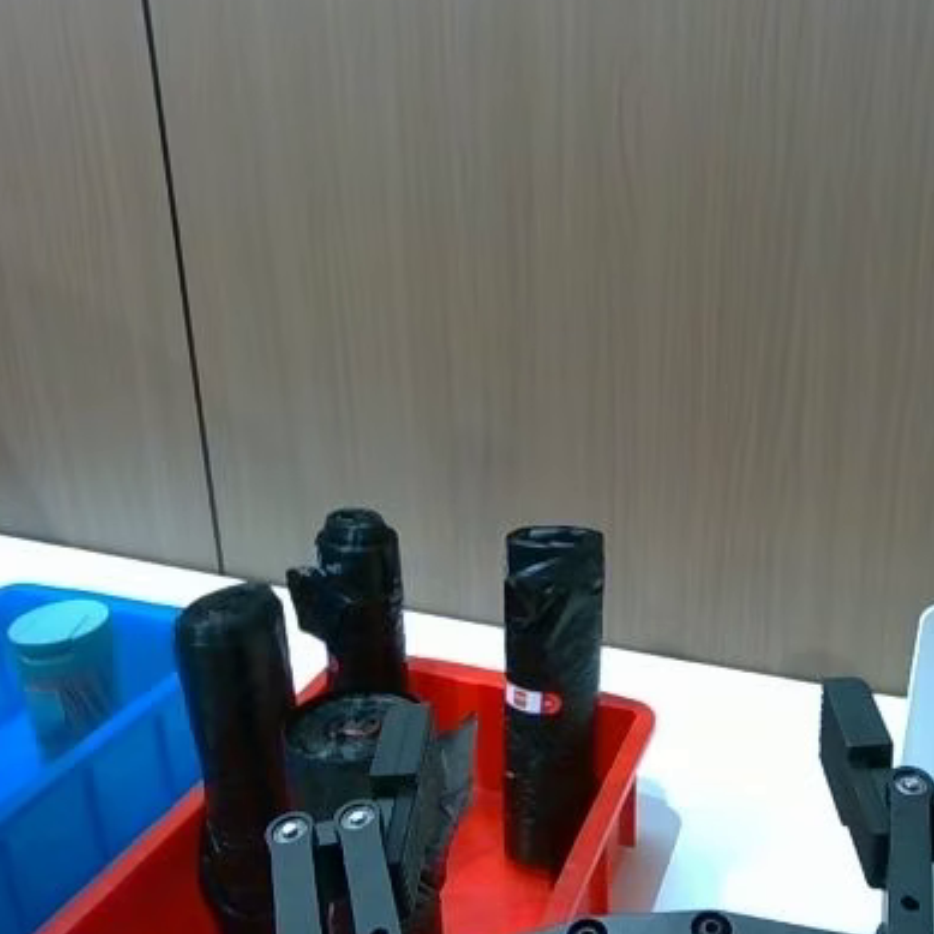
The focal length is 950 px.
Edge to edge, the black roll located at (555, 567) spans 1.6 in.
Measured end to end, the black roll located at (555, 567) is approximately 6.3 in.
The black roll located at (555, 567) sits 16.5 in from the camera.
